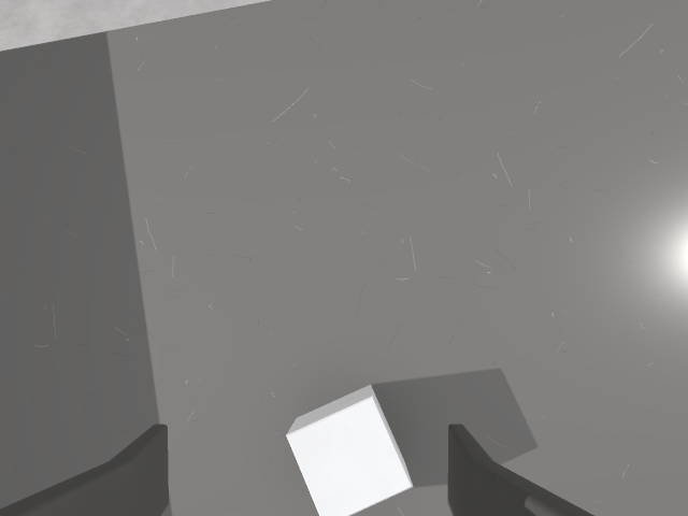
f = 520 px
1. Estimate how far from the lens the point at 569,58 is.
That's 31.8 centimeters.
2. Estimate how far from the lens the cube @ 348,455 is.
That's 24.8 centimeters.
3. Estimate how far from the lens the point at 129,133 is.
That's 31.9 centimeters.
